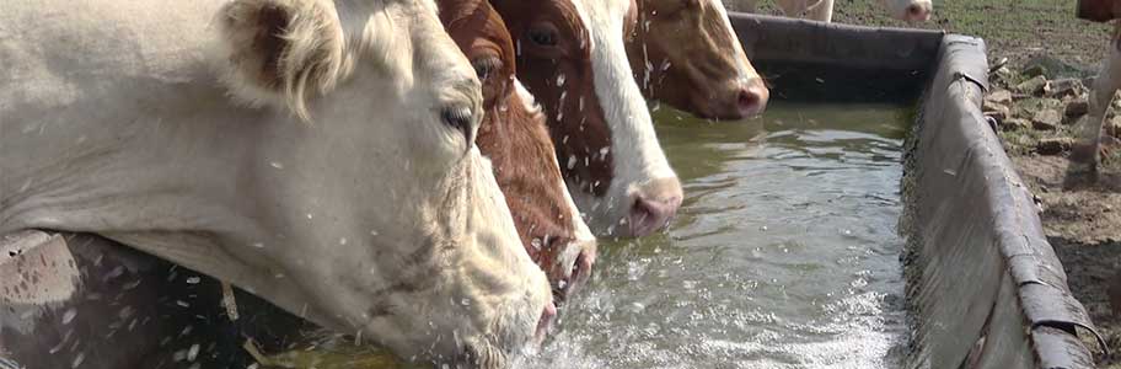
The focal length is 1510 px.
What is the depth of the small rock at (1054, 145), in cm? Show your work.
Opposite edges: (1034, 146), (1072, 146)
Actual size ~ 18.5 cm
Size in the image = 1072 - 1034 = 38 px
Distance from the camera = focal length * actual size / size in the image = 1510 * 18.5 / 38 = 735.1 cm
